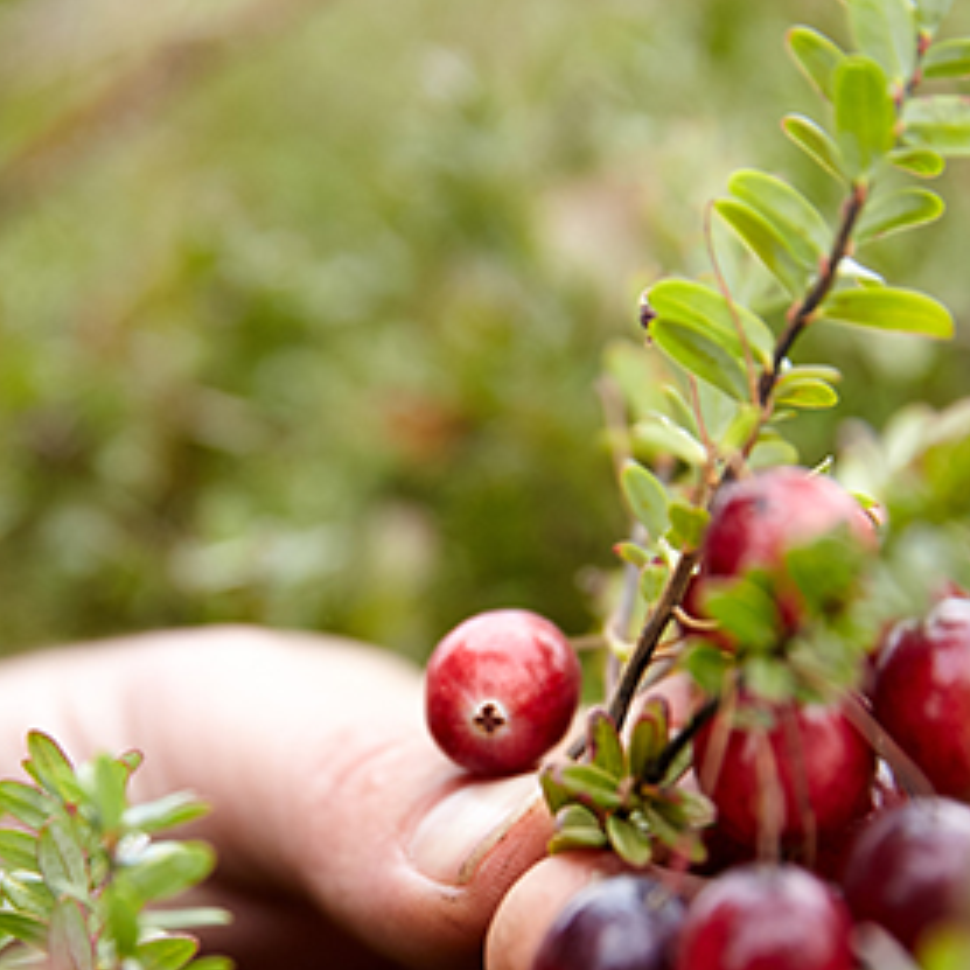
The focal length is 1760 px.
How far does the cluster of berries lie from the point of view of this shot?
Measured from the camera, the cluster of berries is 0.146 m away.
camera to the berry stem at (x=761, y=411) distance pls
From the viewpoint of this photo, the berry stem at (x=761, y=411) is 0.156 m away.
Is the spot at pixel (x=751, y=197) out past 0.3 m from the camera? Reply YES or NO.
NO
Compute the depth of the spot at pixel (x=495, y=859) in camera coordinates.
The estimated depth of the spot at pixel (x=495, y=859) from the camera is 0.189 m.
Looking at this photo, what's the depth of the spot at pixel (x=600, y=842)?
The spot at pixel (x=600, y=842) lies at roughly 0.165 m from the camera.
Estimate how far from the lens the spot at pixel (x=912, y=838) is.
From the lens, the spot at pixel (x=912, y=838) is about 0.146 m away.
